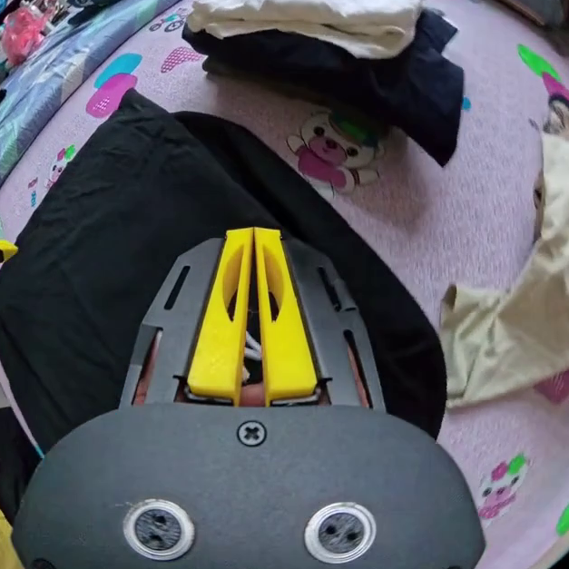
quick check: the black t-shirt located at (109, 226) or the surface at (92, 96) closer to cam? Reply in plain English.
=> The black t-shirt located at (109, 226), by the look of it.
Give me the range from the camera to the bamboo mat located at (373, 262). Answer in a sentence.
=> This image doesn't seem to have a bamboo mat in it.
